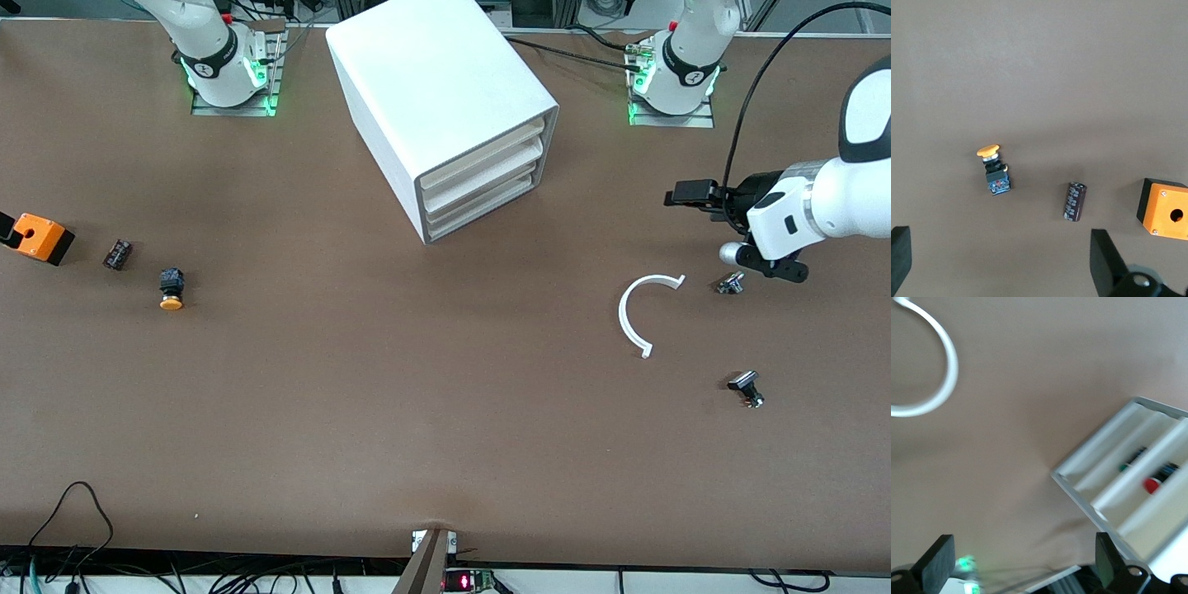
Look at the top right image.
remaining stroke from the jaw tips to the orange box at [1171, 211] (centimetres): 30.6
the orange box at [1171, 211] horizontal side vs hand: right
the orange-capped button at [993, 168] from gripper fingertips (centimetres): 34.9
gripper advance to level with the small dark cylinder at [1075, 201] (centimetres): 34.3
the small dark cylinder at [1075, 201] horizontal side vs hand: right
